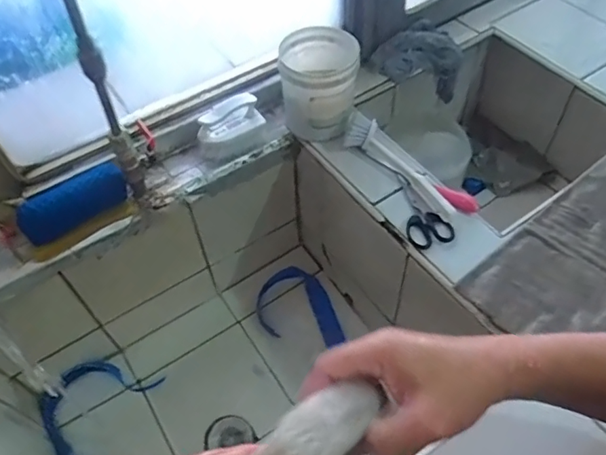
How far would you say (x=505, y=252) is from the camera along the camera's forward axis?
0.660 meters

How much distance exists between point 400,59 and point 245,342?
554 mm

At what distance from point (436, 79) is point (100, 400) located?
79.1 centimetres

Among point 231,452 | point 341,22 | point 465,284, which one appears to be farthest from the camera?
point 341,22

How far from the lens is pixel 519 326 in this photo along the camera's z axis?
1.971ft

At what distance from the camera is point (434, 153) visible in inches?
36.25

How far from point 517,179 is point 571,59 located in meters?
0.239

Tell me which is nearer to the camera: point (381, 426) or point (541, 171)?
point (381, 426)

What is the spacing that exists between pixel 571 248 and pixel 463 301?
0.161 meters

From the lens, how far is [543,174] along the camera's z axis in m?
0.972

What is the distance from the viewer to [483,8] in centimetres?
96.1

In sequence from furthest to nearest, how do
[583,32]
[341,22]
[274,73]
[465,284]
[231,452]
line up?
1. [583,32]
2. [341,22]
3. [274,73]
4. [465,284]
5. [231,452]

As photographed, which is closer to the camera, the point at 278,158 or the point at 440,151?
the point at 278,158

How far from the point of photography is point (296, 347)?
36.49 inches

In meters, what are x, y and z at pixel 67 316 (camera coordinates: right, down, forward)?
(-0.401, 0.152, 0.897)

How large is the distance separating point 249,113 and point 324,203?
0.184m

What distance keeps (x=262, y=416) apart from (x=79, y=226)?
42.4 centimetres

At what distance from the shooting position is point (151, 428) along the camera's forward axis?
86.9cm

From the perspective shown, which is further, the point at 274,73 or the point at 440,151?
the point at 440,151

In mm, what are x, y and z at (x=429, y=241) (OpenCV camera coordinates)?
(164, 18, 682)

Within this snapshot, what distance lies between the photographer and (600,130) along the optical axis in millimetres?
860

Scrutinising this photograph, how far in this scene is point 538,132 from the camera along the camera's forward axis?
0.962 meters

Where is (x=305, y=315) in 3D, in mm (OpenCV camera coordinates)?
(5, 160, 955)
